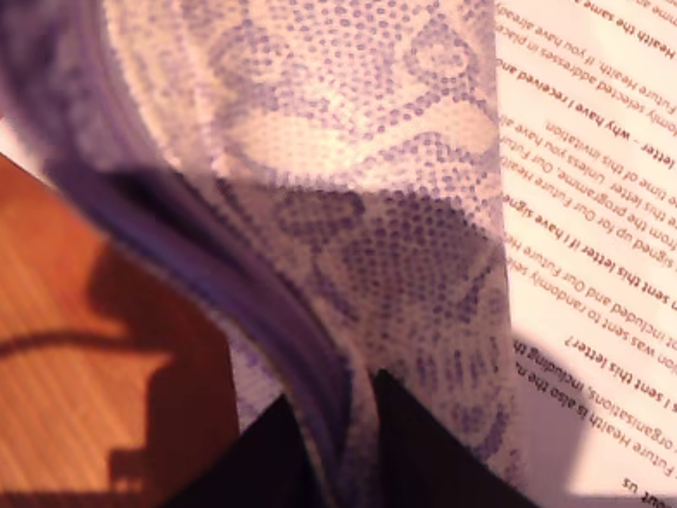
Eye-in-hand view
**Question:** Estimate the camera's range to the surface at [646, 282]. In centimetres, please.
**Answer:** 19 centimeters

**Question:** From this vantage point, how far off is the surface at [154, 346]? In centimetres, please.
**Answer:** 19 centimeters

**Question:** How far is the surface at [95, 427] from where the picture was taken? In centimetres, please.
**Answer:** 19 centimeters

**Question:** From the camera, how far is the surface at [171, 477]? In centimetres, please.
**Answer:** 19 centimeters

**Question:** what is distance of the surface at [63, 242] to the camera
In centimetres, please.
**Answer:** 20 centimeters

**Question:** what depth is the surface at [518, 358] at
In centimetres, please.
**Answer:** 19 centimeters

